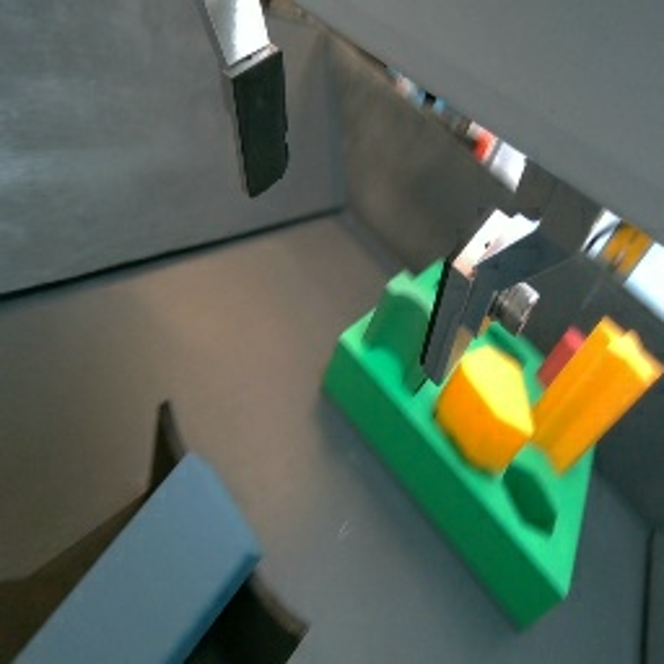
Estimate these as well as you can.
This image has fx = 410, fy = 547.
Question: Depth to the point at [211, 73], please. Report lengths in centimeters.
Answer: About 46 cm from the camera.

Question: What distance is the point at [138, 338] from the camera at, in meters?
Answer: It's about 0.34 m away.

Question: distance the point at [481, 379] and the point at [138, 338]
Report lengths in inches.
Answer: My estimate is 11 in.

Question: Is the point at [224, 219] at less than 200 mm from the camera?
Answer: no

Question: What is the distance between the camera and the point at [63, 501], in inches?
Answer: Somewhere near 10 in.

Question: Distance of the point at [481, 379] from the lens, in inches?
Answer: 12 in from the camera.

